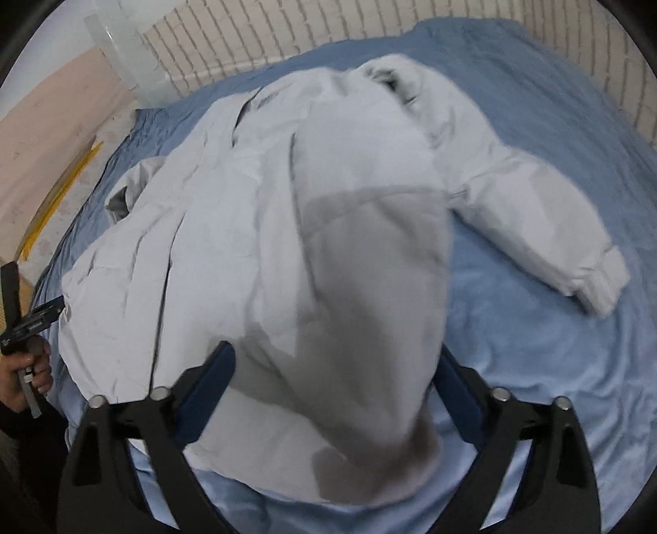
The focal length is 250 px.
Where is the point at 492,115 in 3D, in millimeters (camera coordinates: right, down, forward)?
(294, -275, 320)

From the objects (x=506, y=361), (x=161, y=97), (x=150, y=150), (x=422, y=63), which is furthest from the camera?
(x=161, y=97)

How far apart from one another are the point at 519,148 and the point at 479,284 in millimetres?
254

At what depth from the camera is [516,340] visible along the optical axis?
169mm

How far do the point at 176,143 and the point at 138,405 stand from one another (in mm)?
855

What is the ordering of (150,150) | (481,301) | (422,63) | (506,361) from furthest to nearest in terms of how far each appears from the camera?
1. (150,150)
2. (422,63)
3. (481,301)
4. (506,361)

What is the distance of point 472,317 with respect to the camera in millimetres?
191

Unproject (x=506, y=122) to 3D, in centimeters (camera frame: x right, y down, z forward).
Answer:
(30.9, -25.6, 30.4)

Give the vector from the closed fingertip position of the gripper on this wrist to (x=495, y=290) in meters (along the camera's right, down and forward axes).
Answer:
(0.151, -0.017, 0.067)

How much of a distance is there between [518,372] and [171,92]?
176.2cm

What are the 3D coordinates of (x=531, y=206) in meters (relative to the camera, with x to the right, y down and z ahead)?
(0.177, -0.055, 0.163)

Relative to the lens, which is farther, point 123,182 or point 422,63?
point 422,63

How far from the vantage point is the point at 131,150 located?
87.6 cm

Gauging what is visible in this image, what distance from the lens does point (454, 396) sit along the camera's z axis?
7.8 centimetres

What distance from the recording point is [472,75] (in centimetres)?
41.6

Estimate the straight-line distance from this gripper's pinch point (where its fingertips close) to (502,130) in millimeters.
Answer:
418

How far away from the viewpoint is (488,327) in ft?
0.601

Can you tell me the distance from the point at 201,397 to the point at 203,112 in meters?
0.993

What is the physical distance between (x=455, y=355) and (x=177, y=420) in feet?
0.653

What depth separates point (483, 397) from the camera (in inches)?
2.53

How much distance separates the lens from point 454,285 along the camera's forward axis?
8.44 inches

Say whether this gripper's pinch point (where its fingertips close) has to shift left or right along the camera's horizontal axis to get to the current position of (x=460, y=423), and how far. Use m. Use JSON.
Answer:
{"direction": "right", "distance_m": 0.046}

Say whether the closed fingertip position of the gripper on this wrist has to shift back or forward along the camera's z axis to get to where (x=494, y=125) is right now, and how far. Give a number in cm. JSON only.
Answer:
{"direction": "forward", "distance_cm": 17.4}

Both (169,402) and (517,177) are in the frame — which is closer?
(169,402)

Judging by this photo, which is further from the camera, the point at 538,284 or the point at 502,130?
the point at 502,130

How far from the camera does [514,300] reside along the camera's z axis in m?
0.185
